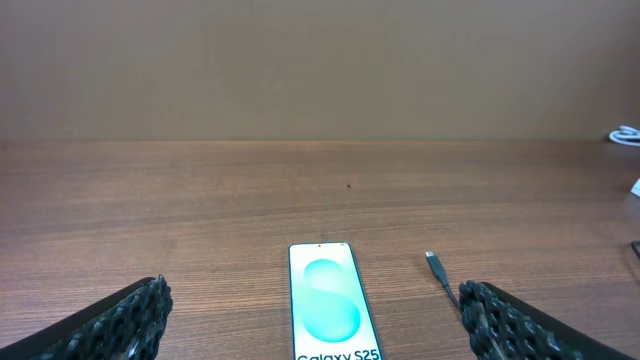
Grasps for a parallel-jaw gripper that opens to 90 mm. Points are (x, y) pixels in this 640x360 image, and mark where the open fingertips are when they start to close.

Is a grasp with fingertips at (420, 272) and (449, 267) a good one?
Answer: Yes

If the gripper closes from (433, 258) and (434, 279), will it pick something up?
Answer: No

